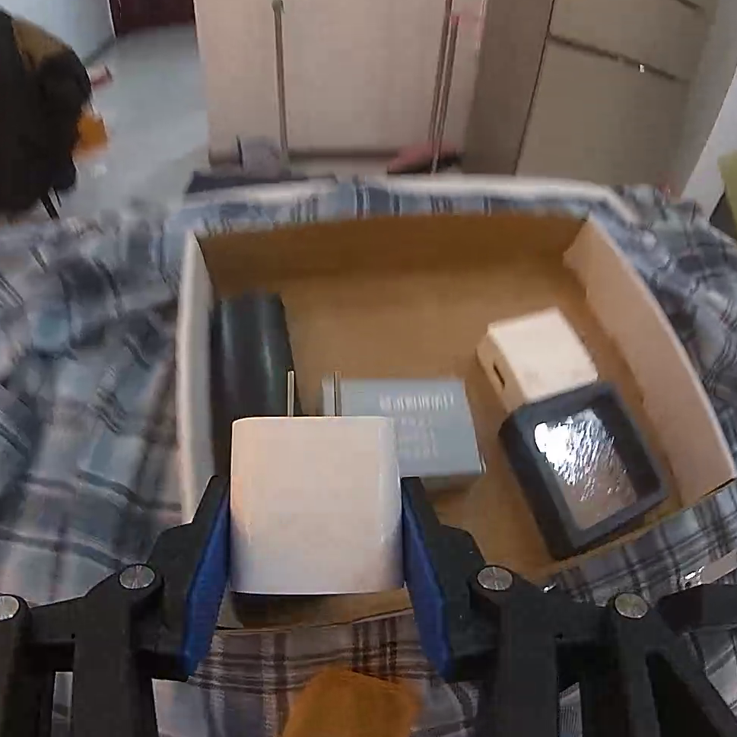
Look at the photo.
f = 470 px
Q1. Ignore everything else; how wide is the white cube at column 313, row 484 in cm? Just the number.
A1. 4.0

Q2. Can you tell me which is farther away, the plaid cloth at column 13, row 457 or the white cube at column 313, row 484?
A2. plaid cloth

